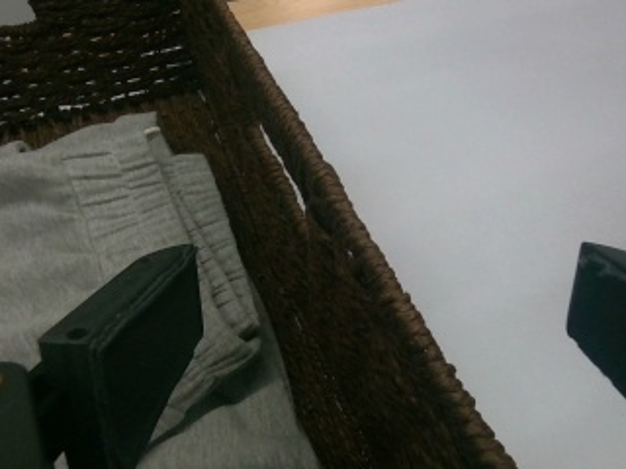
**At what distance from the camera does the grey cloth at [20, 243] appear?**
219 millimeters.

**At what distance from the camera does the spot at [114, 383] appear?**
64 millimeters.

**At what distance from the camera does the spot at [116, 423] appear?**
65 millimeters.

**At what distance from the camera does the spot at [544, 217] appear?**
274 millimeters.

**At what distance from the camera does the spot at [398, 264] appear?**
255 millimeters.

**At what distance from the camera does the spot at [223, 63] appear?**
214 millimeters.

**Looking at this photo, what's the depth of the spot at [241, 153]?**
252 millimeters.

